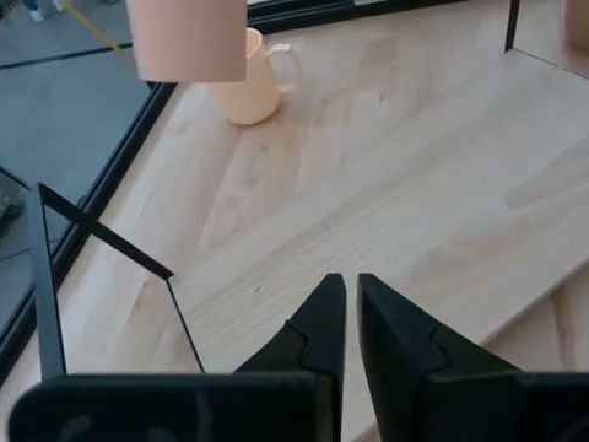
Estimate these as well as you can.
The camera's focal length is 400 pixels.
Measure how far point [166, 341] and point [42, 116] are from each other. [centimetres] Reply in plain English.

The distance of point [166, 341] from point [42, 116] is about 291.4 centimeters.

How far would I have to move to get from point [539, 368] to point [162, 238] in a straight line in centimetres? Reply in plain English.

Going straight from point [539, 368] to point [162, 238] covers 37.4 centimeters.

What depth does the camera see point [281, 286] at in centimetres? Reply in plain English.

Point [281, 286] lies at roughly 31.1 centimeters from the camera.

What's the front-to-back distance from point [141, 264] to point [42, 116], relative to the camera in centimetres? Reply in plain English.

Taking point [141, 264] as the reference, point [42, 116] is farther away by 236.9 centimeters.

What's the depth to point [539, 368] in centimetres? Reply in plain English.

Point [539, 368] lies at roughly 25.9 centimeters from the camera.

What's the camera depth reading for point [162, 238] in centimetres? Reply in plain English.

Point [162, 238] is at a depth of 44.8 centimeters.

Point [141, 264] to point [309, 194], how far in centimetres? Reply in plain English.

Point [309, 194] lies at a distance from point [141, 264] of about 15.4 centimeters.

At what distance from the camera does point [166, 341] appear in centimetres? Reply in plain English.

From where the picture was taken, point [166, 341] is about 36.6 centimeters away.

